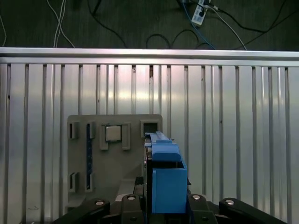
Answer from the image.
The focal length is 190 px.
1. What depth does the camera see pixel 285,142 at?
approx. 0.428 m
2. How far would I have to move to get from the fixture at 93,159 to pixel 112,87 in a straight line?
approx. 0.163 m
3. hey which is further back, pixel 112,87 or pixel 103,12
pixel 103,12
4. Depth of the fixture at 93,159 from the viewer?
approx. 0.403 m
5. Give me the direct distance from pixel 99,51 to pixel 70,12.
approx. 1.095 m
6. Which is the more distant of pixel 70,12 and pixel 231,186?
pixel 70,12
